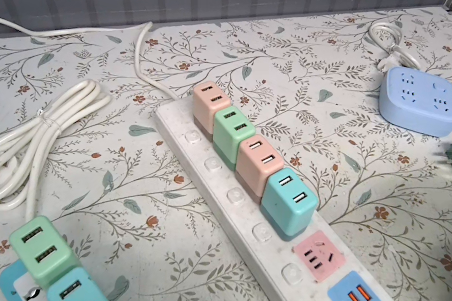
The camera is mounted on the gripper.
Q: The free pink socket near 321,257 lands on which side, left or right, if the image is flipped top-to-bottom?
A: right
Q: To drag the blue socket block near 353,298 toward the middle of the image, which side of it do you hold, right or left?
A: left
